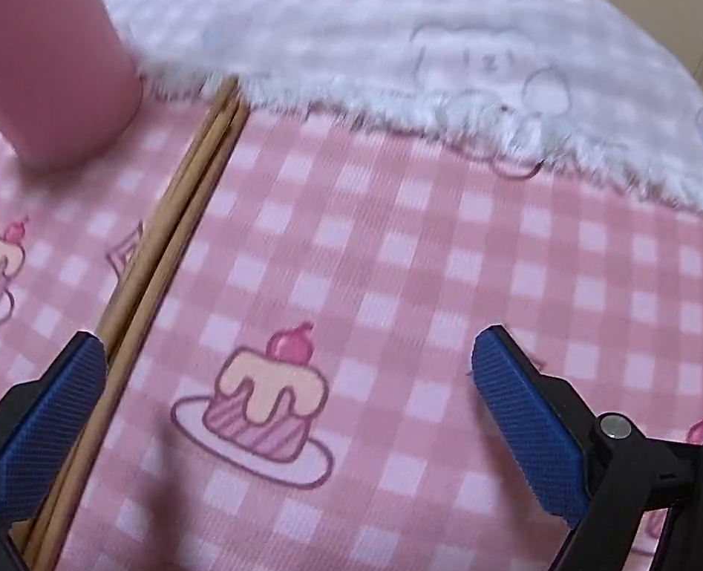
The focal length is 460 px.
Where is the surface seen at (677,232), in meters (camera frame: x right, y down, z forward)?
(0.136, -0.014, 0.155)

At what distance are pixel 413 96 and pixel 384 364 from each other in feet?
0.373

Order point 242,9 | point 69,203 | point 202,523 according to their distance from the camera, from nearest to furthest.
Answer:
point 202,523, point 69,203, point 242,9

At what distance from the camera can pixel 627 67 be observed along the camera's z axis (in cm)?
18.9

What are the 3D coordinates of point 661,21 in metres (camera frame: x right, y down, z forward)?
(0.472, -0.344, 0.470)

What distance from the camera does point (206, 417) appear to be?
14.0 centimetres

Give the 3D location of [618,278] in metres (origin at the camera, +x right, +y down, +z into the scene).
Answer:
(0.100, 0.002, 0.150)

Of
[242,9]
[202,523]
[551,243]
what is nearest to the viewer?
[202,523]

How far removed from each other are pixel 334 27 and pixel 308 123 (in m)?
0.068

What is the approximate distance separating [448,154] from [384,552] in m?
0.146

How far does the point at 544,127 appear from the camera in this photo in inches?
6.64

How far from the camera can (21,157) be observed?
179mm

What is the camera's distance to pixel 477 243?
0.160 metres

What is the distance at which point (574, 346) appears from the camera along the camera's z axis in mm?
142

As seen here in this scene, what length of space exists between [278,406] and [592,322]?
109 millimetres

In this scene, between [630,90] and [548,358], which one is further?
[630,90]

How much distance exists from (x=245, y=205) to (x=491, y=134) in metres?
0.103

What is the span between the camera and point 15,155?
19.4 cm

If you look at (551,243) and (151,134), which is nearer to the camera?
(551,243)

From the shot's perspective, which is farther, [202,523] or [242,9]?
[242,9]

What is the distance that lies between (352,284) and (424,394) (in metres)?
0.045

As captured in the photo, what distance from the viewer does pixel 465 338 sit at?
14.7 cm

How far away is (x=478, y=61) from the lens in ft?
0.632
